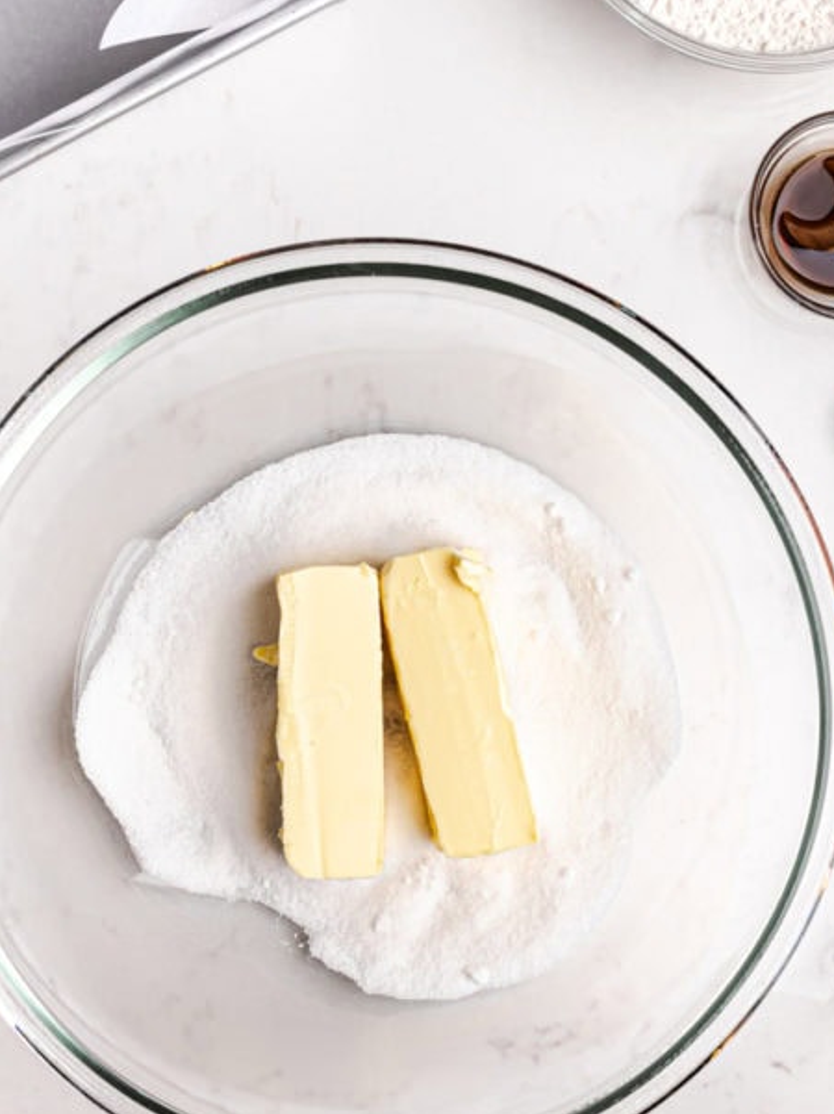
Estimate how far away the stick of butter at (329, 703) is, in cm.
79.8
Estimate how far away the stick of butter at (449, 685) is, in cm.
79.8
